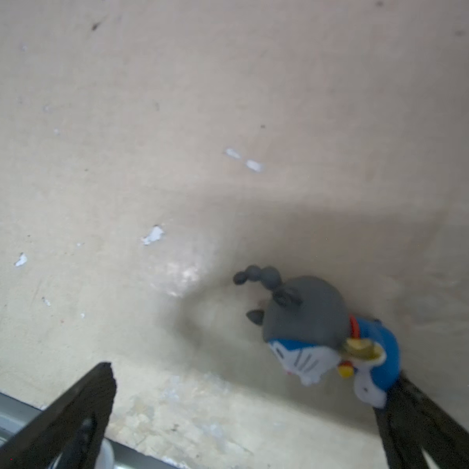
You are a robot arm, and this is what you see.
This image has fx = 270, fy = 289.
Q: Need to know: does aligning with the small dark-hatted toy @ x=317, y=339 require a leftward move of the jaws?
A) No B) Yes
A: A)
